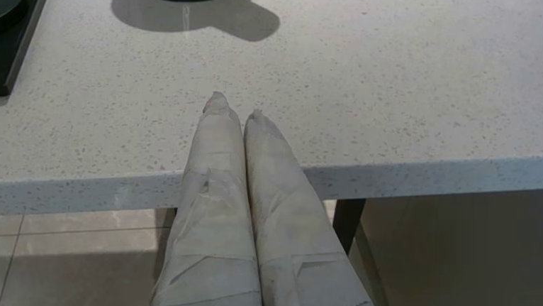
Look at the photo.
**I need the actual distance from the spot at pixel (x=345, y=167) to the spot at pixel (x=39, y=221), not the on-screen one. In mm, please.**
1185 mm

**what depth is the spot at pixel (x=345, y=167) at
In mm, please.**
333 mm

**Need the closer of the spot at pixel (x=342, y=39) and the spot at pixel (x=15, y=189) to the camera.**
The spot at pixel (x=15, y=189)

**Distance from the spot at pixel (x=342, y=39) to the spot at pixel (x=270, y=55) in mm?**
78 mm

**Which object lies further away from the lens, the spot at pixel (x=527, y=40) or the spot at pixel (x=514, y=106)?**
The spot at pixel (x=527, y=40)

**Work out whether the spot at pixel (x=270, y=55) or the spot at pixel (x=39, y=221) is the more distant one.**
The spot at pixel (x=39, y=221)

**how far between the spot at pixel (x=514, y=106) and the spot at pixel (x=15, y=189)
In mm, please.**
393 mm

